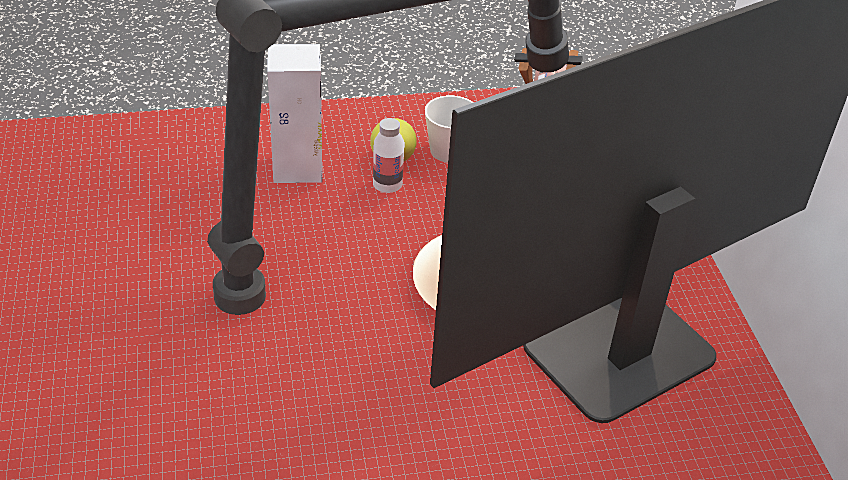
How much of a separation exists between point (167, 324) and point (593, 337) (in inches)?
22.39

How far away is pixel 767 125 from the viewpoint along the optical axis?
1.326 m

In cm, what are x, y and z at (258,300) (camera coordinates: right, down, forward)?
(-22.3, 8.1, 148.4)

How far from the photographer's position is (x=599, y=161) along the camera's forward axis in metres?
1.169

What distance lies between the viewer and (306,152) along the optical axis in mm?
1660

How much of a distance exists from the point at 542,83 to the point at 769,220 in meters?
0.579

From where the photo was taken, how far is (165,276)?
5.036ft

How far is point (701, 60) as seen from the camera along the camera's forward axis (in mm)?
1164

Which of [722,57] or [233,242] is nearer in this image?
[722,57]

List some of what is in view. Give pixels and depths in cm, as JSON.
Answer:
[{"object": "bottle", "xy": [388, 157], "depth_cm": 164.6}]

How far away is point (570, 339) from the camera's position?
1472mm

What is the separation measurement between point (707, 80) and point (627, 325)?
343mm

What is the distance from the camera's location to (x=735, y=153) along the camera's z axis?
132.2 cm

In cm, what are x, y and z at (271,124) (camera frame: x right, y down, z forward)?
(-22.4, -17.0, 162.0)

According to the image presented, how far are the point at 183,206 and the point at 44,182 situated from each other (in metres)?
0.220

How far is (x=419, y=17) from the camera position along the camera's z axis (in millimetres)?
3663

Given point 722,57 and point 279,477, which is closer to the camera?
point 722,57
